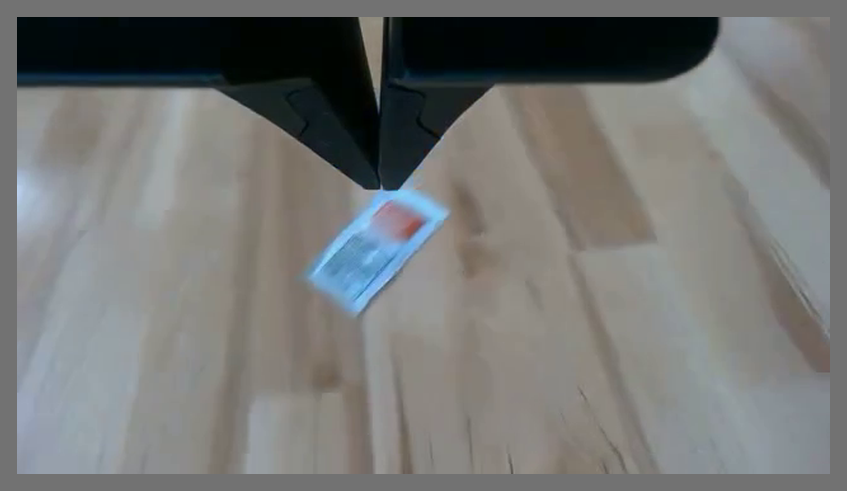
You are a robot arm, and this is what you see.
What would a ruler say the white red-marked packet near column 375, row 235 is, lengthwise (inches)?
around 2.6 inches

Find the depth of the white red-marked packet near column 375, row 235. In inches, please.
around 7.3 inches

